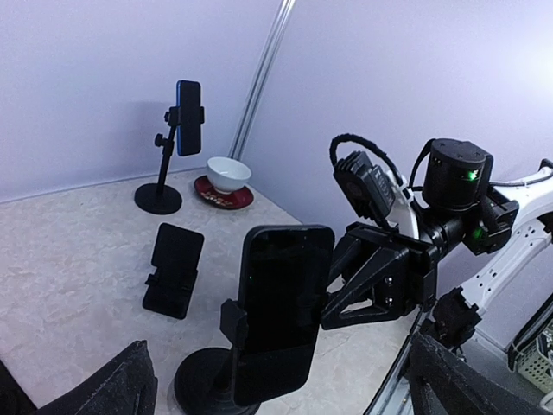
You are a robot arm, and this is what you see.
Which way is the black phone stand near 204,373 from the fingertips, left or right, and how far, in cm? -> left by 9.1
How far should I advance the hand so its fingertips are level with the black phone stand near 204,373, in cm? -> 14.7
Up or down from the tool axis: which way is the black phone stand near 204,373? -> down
